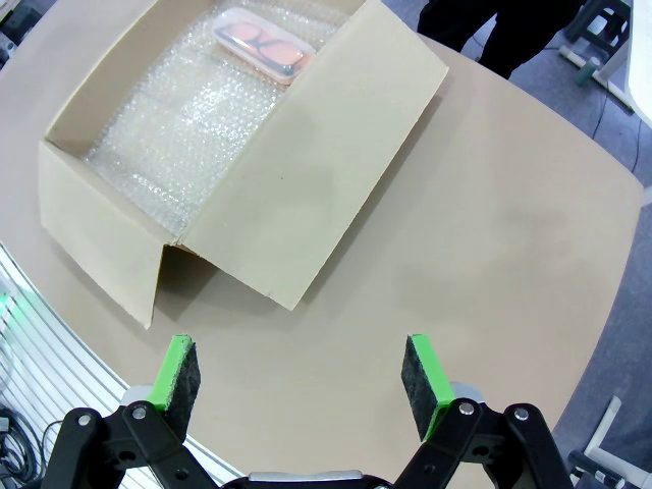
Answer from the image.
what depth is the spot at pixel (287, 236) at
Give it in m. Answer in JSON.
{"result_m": 0.349}
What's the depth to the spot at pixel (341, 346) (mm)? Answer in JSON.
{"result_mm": 384}
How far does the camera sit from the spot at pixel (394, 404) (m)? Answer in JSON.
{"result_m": 0.370}
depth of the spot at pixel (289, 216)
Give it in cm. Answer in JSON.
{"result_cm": 34.6}
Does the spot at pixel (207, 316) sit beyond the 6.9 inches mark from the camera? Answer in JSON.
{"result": true}
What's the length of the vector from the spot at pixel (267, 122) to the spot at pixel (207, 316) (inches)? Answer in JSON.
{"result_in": 8.7}
